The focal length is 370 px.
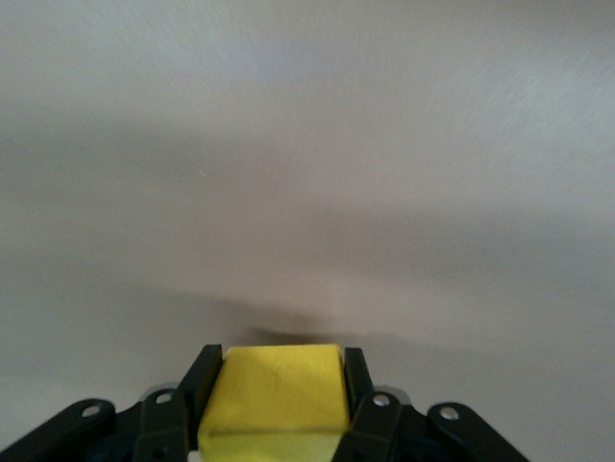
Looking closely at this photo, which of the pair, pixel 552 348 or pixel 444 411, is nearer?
pixel 444 411

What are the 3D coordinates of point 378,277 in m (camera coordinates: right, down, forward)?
(0.032, 0.021, 0.174)

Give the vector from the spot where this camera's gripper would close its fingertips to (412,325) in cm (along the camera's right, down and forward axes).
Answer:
(6.0, -1.5, 1.6)

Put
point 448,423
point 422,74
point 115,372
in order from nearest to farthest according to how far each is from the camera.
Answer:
1. point 448,423
2. point 422,74
3. point 115,372

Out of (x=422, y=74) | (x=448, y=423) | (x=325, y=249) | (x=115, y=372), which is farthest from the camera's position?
(x=115, y=372)

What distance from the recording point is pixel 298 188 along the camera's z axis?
0.537 feet

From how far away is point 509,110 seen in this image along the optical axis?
0.15 m

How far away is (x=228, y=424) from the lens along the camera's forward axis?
0.12 m

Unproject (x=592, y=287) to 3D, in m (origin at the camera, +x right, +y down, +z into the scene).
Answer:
(0.129, 0.025, 0.169)

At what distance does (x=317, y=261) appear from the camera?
0.17 m

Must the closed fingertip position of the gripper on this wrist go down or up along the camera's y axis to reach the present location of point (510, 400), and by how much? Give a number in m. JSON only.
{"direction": "down", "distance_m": 0.026}

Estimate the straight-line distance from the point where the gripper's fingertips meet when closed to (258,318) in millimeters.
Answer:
30

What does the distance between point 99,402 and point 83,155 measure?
0.11 m

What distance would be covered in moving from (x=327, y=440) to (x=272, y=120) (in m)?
0.12

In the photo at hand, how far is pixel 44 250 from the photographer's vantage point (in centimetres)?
18.0

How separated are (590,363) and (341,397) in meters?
0.14

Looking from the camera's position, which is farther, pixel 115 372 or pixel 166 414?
pixel 115 372

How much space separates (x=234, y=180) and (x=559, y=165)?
138 millimetres

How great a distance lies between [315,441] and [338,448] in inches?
1.15

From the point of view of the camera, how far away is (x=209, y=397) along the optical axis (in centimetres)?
13.2

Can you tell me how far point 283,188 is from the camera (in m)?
0.16

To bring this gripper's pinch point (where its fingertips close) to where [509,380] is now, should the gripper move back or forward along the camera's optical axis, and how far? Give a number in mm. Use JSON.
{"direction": "forward", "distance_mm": 21}

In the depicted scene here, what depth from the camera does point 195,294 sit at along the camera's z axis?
182 mm

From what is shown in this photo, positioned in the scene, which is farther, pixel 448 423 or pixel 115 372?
pixel 115 372

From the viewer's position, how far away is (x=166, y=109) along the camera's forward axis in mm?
157

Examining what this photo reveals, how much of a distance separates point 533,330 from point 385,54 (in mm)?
144

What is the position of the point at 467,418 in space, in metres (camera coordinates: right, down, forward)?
(0.044, 0.052, 0.104)
